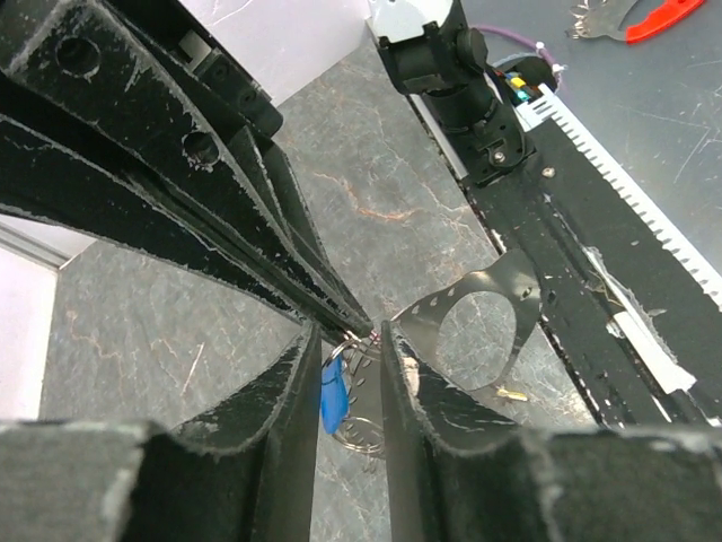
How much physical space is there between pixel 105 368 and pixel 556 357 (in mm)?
611

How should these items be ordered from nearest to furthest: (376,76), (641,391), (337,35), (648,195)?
(641,391)
(648,195)
(376,76)
(337,35)

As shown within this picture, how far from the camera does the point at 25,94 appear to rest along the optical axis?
10.2cm

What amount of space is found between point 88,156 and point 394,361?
0.278ft

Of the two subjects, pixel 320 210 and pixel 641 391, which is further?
pixel 320 210

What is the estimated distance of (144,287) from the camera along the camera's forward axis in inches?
29.01

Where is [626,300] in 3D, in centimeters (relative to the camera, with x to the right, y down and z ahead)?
(21.2, 2.4, 39.1)

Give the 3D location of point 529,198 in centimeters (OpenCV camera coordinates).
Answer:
(16.4, -7.1, 47.6)

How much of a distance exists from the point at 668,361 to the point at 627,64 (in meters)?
0.304

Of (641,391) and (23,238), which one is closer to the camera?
(641,391)

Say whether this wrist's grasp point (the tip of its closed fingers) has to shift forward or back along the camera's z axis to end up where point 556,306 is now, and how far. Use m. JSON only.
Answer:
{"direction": "forward", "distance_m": 0.270}

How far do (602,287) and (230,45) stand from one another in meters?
0.612

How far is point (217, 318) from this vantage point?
62.4 cm

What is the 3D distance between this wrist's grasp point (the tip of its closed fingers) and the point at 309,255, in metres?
0.033

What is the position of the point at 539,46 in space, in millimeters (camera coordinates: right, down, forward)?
(199, -250, 544)

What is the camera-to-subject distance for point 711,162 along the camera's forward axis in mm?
406

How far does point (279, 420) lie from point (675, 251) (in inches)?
16.13

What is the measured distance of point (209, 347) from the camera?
1.999 feet

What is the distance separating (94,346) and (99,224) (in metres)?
0.715

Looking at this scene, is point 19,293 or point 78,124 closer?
point 78,124

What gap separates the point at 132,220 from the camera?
4.82 inches

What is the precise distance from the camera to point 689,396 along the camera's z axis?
343 mm

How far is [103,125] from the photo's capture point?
0.106 meters

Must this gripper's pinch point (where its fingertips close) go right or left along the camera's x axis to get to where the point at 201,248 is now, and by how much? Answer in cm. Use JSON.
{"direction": "left", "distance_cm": 4.0}

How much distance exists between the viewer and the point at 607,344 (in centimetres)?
38.6

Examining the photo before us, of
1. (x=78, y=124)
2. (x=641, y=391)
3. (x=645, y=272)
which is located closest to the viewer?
(x=78, y=124)

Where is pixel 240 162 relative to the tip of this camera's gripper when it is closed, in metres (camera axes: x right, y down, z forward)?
(-0.036, -0.054, 0.009)
